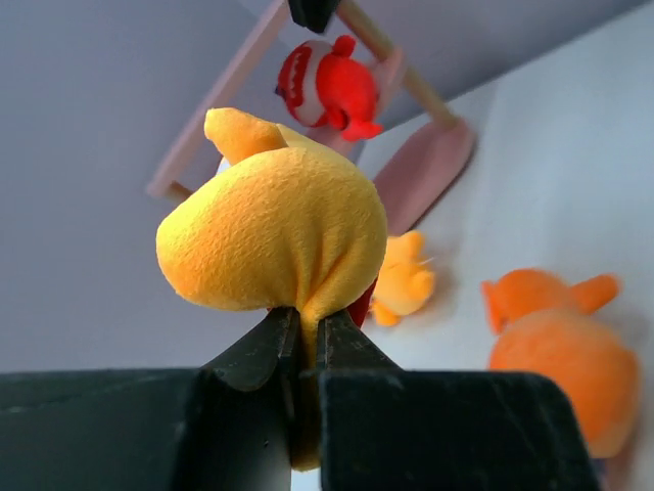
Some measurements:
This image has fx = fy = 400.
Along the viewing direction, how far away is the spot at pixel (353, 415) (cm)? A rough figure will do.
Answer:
Somewhere near 3 cm.
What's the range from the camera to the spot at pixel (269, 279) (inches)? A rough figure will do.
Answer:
It's about 4 in away.
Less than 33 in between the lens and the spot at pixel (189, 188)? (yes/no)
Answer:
Yes.
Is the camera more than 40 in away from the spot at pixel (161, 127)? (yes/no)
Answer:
No.
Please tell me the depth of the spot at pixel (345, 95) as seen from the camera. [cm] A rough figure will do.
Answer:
The spot at pixel (345, 95) sits about 53 cm away.
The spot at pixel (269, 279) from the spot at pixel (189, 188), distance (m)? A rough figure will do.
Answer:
The distance is about 0.55 m.
